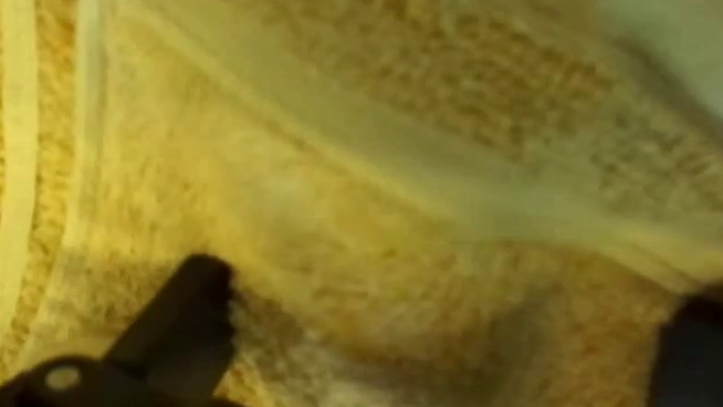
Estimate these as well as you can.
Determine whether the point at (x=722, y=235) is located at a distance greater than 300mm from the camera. nope
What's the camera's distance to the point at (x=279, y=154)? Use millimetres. approximately 136mm
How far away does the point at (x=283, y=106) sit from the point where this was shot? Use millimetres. approximately 132mm
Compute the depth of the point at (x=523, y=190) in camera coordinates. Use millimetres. approximately 132mm
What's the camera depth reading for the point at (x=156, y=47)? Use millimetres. approximately 131mm
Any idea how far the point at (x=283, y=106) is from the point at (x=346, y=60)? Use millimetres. approximately 13mm
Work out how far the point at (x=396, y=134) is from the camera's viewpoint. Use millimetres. approximately 132mm
